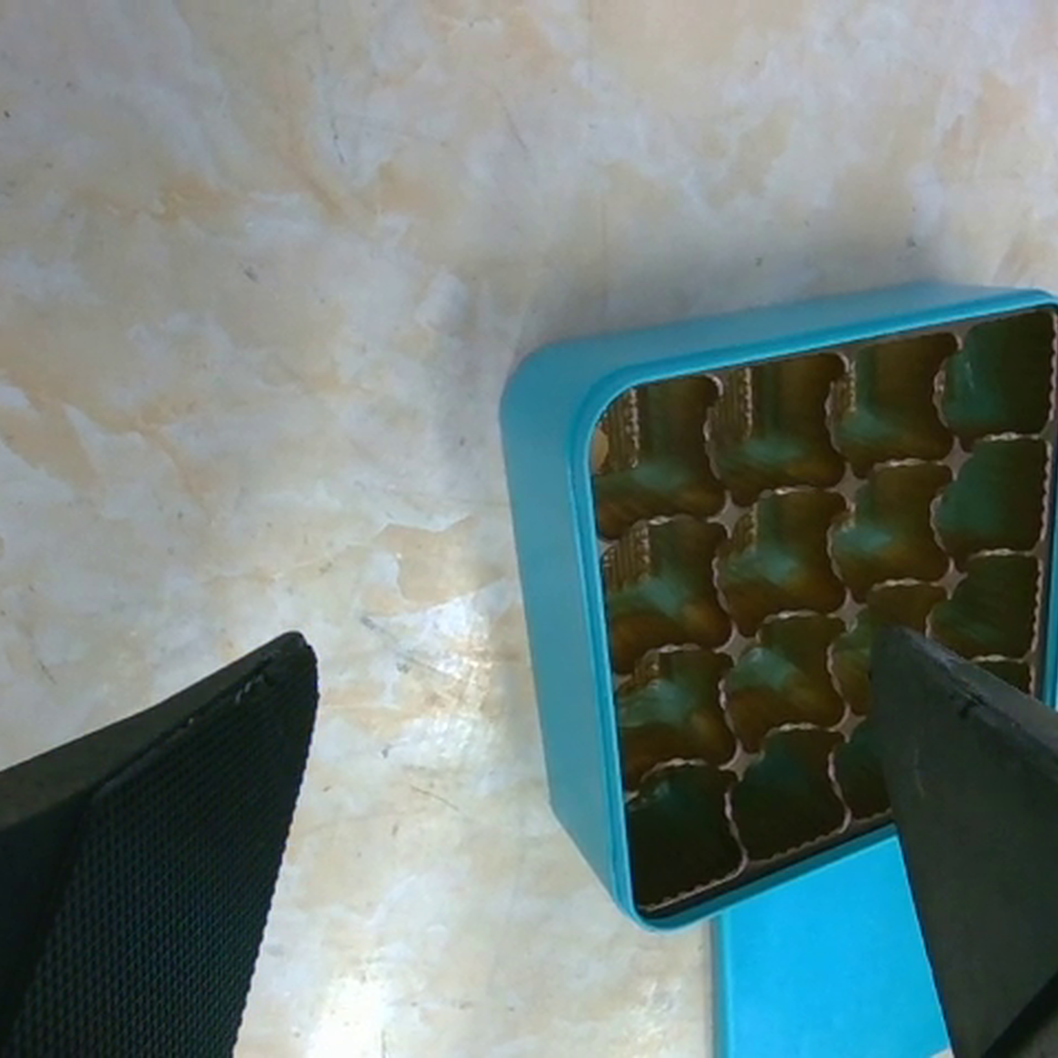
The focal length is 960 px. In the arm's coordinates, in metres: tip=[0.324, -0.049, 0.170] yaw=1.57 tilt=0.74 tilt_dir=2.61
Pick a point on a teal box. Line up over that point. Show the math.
Teal box: at (860, 452)
Spot straight below the gripper: (375, 478)
Offset right in the picture ≈ 0.148 m
Offset up in the picture ≈ 0.004 m
Picture right, in the arm's axes = (cos(yaw), sin(yaw)) = (cos(1.57), sin(1.57)) = (0.001, 1.000)
Picture up, in the arm's axes = (-sin(yaw), cos(yaw)) = (-1.000, 0.001)
Move = offset right × picture right + offset up × picture up = 0.148 × (0.001, 1.000) + 0.004 × (-1.000, 0.001) = (-0.004, 0.148) m
Goal = tip + move = (0.324, -0.049) + (-0.004, 0.148) = (0.320, 0.099) m
Distance to move = √((-0.004)² + 0.148²) = 0.148 m
Lined up before moving (within 0.02 m)? 0.148 ≥ 0.02, so no
